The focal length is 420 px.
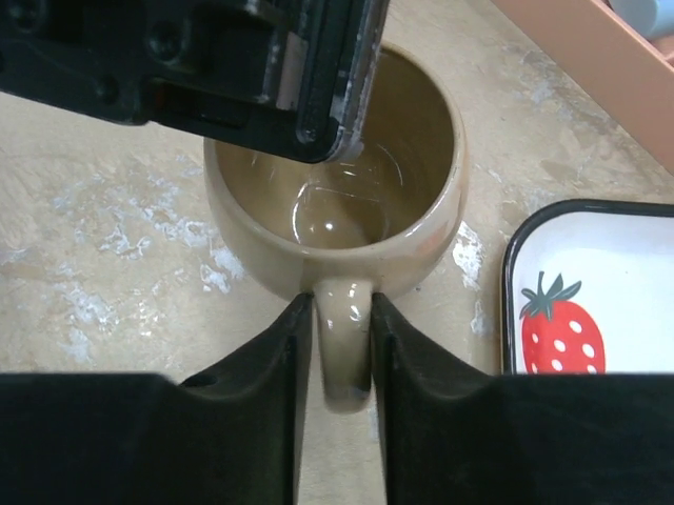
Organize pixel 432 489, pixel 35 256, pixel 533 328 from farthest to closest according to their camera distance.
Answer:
pixel 35 256 → pixel 533 328 → pixel 432 489

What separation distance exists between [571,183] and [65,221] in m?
0.28

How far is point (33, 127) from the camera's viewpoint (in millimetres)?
239

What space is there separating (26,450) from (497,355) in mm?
197

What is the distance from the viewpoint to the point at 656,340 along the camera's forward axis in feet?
0.65

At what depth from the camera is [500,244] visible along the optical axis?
215 millimetres

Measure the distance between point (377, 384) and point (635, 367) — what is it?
148mm

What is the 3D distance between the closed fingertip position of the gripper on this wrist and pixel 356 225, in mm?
56

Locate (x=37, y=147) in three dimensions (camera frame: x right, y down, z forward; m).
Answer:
(-0.177, -0.064, 0.235)

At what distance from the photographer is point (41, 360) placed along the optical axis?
0.664 ft

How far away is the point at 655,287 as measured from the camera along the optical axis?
0.668ft

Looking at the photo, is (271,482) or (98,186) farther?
(98,186)

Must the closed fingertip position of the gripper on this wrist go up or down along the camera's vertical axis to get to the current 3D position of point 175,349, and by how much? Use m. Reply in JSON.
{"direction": "down", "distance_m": 0.029}

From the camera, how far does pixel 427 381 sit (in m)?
0.07

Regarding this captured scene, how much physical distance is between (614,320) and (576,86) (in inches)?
5.42

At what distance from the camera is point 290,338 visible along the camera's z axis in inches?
3.94

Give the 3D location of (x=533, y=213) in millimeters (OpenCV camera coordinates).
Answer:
(101, -24, 219)

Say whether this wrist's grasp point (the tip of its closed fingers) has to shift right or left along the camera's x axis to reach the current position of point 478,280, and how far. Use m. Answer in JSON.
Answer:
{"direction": "right", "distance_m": 0.069}

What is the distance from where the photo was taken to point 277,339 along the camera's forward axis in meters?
0.10

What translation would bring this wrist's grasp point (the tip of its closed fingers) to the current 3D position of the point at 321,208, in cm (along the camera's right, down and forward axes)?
(-0.9, -3.9, 4.6)

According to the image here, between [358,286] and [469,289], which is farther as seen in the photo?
[469,289]

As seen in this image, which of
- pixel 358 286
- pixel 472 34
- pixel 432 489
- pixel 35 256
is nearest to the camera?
pixel 432 489

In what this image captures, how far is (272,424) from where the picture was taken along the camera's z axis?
0.226 feet

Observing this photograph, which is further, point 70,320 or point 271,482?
point 70,320

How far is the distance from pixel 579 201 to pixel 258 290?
166 millimetres

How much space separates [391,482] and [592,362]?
0.495 ft

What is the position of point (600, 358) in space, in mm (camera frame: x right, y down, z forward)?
(122, 48, 195)
